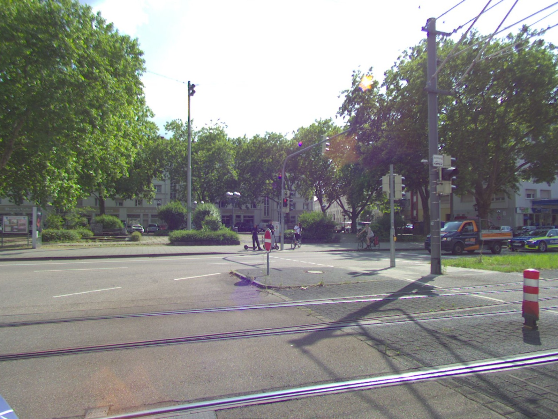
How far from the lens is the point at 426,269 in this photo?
12.0 metres

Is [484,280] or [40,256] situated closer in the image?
[484,280]

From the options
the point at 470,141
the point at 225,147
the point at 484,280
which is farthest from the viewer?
the point at 225,147

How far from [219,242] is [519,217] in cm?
4761

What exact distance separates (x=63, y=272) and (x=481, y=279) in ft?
42.8

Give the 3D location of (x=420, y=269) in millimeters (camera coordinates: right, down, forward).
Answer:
(4578, 1896, 11728)

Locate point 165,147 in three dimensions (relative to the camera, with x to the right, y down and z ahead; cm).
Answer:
(-1696, -899, 5088)

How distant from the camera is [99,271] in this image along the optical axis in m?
12.0

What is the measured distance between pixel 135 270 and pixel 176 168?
52175 millimetres

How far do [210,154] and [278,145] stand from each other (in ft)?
44.0

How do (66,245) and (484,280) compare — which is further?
(66,245)

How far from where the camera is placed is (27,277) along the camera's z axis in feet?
34.7

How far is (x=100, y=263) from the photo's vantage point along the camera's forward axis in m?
15.6

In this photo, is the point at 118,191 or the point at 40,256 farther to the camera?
the point at 118,191

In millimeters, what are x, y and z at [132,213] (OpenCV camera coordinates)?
(-30492, 908, 70347)

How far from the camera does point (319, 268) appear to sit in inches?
464

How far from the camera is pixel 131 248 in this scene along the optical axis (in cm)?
2383

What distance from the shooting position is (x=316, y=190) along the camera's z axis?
2569 inches

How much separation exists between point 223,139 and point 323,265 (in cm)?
4456

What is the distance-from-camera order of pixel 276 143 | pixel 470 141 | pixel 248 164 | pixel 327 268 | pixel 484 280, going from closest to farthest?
pixel 484 280, pixel 327 268, pixel 470 141, pixel 276 143, pixel 248 164

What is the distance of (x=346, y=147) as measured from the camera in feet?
180

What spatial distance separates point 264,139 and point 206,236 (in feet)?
127

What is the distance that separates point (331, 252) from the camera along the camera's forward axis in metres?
21.8
